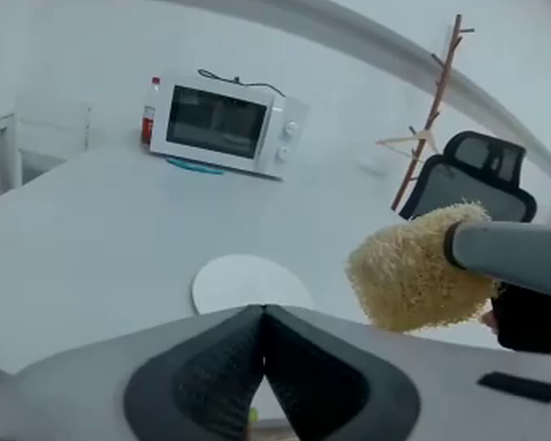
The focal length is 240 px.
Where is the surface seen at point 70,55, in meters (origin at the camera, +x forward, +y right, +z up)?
(0.748, -0.952, 0.738)

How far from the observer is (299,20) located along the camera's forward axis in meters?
0.88

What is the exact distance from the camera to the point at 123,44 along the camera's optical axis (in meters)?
0.79

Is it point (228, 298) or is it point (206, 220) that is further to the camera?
point (206, 220)

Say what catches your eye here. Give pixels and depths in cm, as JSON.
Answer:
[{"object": "plate", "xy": [248, 285], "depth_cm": 30.9}, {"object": "scrubber", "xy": [419, 264], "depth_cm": 12.6}]

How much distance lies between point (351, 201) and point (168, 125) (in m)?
0.60

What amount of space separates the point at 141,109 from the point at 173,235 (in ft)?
2.97

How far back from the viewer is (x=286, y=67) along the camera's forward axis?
3.202ft

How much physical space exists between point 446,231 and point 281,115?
1.963 feet

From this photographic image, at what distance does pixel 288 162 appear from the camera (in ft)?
2.34

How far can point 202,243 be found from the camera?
37.1 centimetres

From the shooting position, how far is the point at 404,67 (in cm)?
105.0

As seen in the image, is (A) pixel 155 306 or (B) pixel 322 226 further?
(B) pixel 322 226

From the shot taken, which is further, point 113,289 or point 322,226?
point 322,226

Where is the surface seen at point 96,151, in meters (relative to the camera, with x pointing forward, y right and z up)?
(0.558, -0.499, 0.182)

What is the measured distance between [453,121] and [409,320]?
1649mm

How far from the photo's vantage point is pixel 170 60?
870 millimetres

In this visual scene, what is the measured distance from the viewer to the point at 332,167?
1.26 meters
